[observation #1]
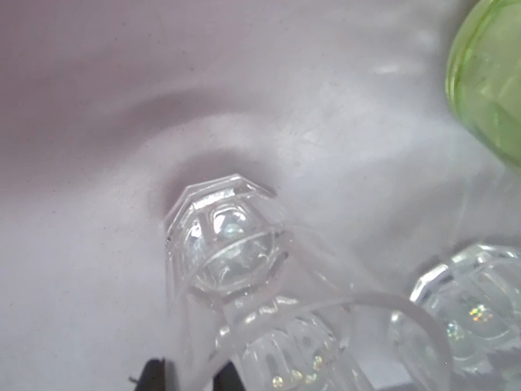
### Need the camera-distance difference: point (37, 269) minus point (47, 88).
~28 millimeters

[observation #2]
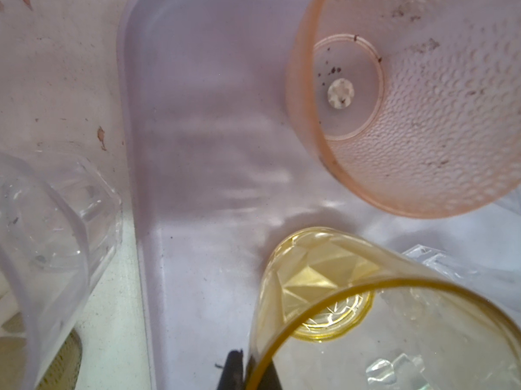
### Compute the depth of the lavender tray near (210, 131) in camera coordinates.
~145 millimeters

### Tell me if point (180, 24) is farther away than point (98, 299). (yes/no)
no

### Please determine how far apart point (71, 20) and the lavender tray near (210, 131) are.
~77 millimeters

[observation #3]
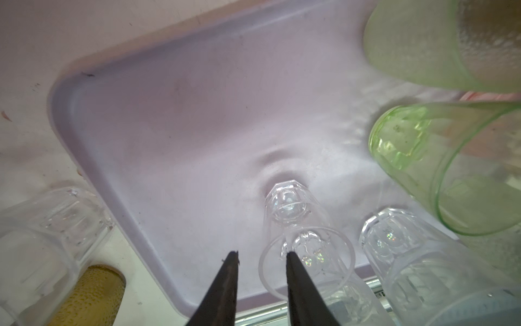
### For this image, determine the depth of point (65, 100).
~137 millimeters

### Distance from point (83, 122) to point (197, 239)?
~138 millimeters

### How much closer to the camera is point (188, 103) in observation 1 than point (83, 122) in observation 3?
24 millimeters

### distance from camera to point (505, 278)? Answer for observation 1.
~178 millimeters

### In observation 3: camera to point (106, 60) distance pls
~135 millimeters

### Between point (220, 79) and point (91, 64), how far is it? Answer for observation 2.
~61 millimeters

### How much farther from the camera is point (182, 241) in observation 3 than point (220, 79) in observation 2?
53 millimeters

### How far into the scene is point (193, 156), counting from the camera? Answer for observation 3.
~161 millimeters

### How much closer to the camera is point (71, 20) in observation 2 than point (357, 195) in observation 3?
56 millimeters

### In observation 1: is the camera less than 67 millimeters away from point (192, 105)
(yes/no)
no

